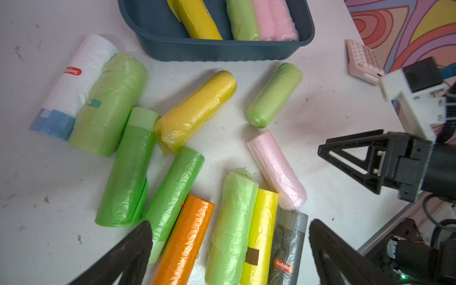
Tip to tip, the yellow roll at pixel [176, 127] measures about 156 mm.
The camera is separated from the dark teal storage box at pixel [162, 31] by 300 mm.
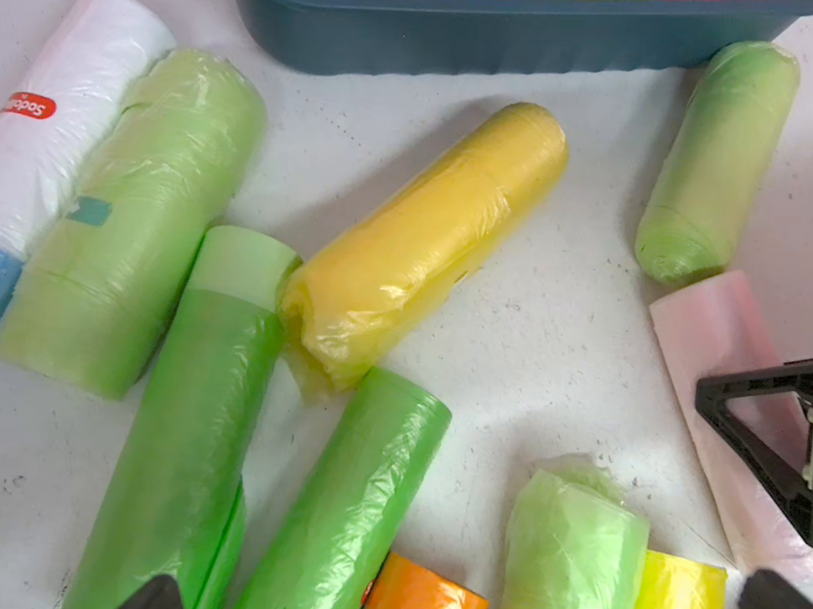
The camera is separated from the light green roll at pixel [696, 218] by 280 mm.
